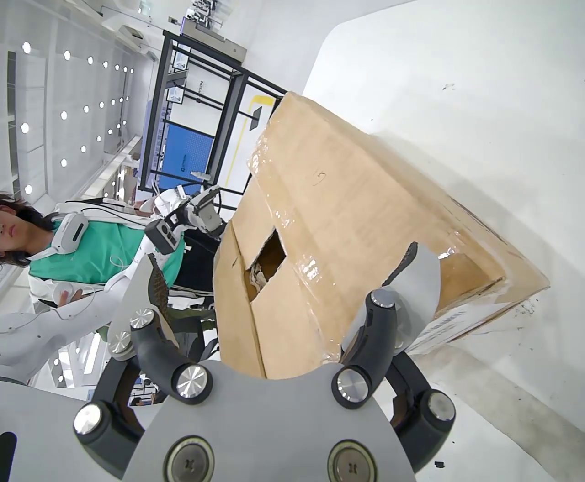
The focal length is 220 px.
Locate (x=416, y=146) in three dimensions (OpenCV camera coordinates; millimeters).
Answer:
(190, -127, 288)

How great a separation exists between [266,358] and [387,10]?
0.580 metres

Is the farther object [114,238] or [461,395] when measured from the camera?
[114,238]

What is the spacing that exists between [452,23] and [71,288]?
1.088 m

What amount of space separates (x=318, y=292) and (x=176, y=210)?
40.7 cm

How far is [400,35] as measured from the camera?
1.049 ft

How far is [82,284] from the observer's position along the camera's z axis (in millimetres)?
713

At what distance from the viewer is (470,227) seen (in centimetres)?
10.7

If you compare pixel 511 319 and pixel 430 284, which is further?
pixel 511 319

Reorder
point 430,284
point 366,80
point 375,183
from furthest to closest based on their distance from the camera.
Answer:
point 366,80 → point 375,183 → point 430,284

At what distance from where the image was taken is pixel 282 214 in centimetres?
25.2

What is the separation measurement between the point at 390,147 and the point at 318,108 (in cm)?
14.9

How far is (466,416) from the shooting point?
7.87 inches

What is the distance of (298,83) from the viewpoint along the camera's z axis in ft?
6.661

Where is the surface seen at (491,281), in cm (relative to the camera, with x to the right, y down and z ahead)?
(9.6, 1.9, 9.1)

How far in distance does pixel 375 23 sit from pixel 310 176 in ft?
1.284

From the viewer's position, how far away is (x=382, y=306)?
0.074m

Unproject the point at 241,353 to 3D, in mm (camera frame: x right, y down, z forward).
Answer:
(-46, 148, 281)

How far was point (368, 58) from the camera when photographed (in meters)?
0.377

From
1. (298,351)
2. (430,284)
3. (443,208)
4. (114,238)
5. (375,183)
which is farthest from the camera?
(114,238)

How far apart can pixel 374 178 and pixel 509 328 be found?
7.75 inches

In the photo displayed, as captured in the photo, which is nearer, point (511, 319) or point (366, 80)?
point (511, 319)

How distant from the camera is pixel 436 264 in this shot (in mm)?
82
